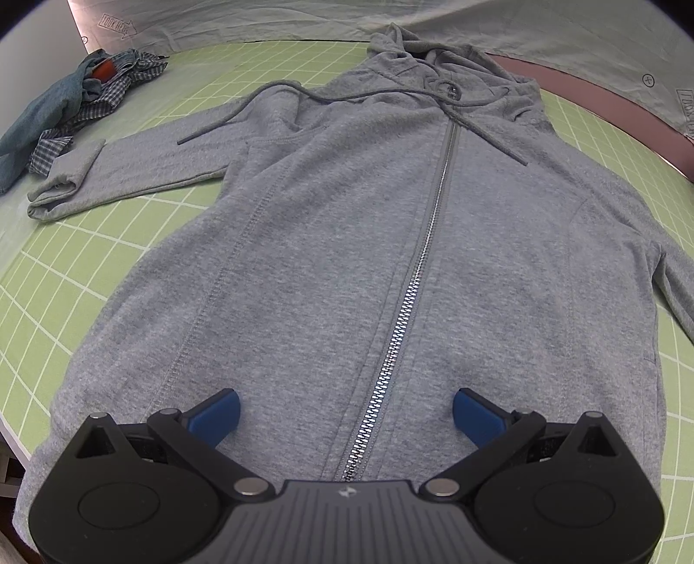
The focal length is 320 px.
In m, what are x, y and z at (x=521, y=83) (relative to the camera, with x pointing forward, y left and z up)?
(0.329, -0.256, 0.340)

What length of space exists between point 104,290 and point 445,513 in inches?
9.64

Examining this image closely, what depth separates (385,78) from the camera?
271mm

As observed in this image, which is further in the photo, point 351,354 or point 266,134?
point 266,134

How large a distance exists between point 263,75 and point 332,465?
467mm

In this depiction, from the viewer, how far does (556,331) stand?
6.02 inches

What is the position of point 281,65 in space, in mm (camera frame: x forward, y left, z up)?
(369, 96, 373)

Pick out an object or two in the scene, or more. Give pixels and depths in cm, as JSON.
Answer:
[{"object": "green grid mat", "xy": [87, 269], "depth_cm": 19.8}, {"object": "zipper", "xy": [416, 277], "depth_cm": 17.1}]

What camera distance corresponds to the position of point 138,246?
0.206 metres

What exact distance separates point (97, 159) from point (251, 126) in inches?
8.73

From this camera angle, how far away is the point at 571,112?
1.098 ft

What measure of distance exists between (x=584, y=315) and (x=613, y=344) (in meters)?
0.027

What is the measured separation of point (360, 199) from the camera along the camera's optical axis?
197 mm

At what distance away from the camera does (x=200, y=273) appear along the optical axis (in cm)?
15.7

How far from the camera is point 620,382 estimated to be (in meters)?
0.134

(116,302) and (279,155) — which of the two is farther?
(279,155)

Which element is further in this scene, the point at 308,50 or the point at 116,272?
the point at 308,50

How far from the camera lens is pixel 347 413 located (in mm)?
137
